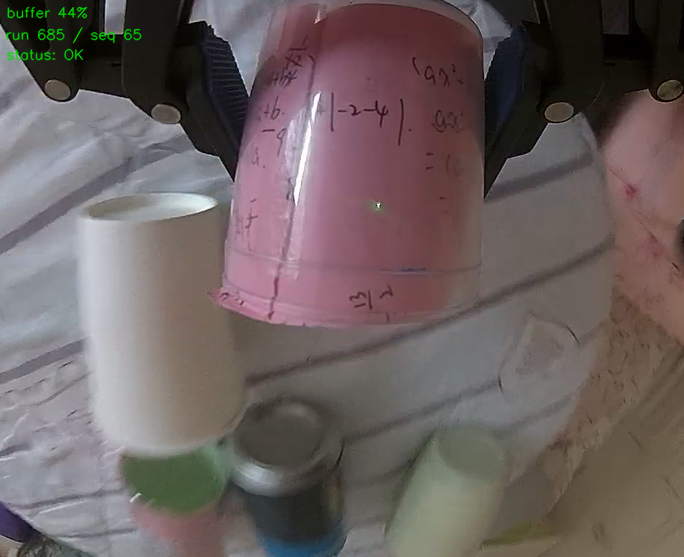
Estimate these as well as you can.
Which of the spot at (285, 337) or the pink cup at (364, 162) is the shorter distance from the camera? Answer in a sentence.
The nearer one is the pink cup at (364, 162).
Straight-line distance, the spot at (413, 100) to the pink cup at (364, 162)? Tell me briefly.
Best guess: 0.7 inches.
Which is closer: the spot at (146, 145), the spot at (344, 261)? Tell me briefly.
The spot at (344, 261), it seems.
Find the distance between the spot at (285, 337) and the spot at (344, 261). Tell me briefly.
Just about 5.2 inches.
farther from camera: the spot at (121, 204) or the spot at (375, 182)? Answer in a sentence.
The spot at (121, 204) is deeper.
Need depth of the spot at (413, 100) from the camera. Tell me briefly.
Roughly 2.9 inches from the viewpoint.
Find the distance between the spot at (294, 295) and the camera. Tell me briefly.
3.0 inches from the camera.
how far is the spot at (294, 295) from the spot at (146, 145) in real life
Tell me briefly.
Roughly 4.4 inches in a straight line.
